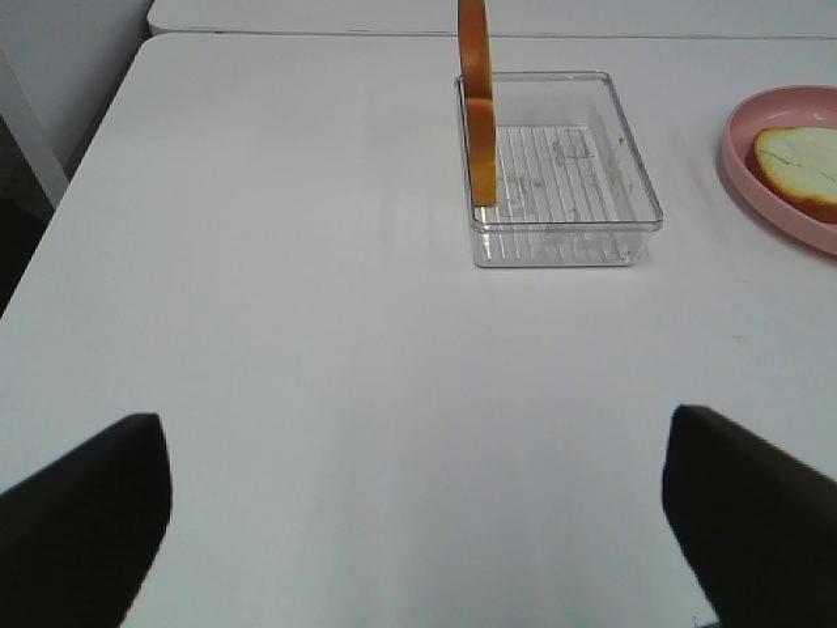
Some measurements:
Query: if the hand moves 580 mm straight ahead, does it still fall short of the standing slice located at [478, 106]
(Y/N)
Result: N
Query: on the wrist cam picture how far up or down is the standing slice located at [478, 106] from where the fingers aim
I need it in mm. Answer in a sentence.
Result: In the gripper frame, the vertical correction needed to align with the standing slice located at [478, 106] is 29 mm up.
Query: Does aligning the hand with the standing slice located at [478, 106] involve moving right? (Y/N)
Result: Y
